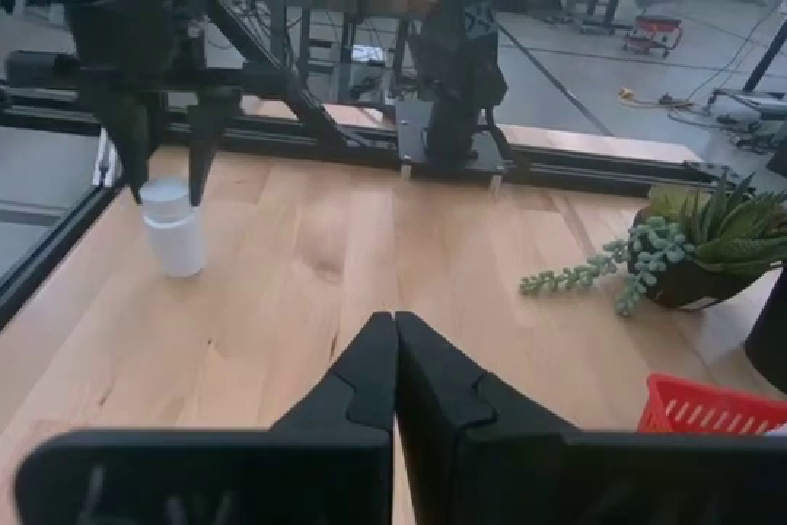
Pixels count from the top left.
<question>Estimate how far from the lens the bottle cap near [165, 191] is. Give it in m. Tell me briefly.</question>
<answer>The bottle cap near [165, 191] appears at a camera distance of 0.331 m.</answer>
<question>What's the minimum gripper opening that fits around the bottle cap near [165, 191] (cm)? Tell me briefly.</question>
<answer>The bottle cap near [165, 191] measures 3.2 cm across.</answer>
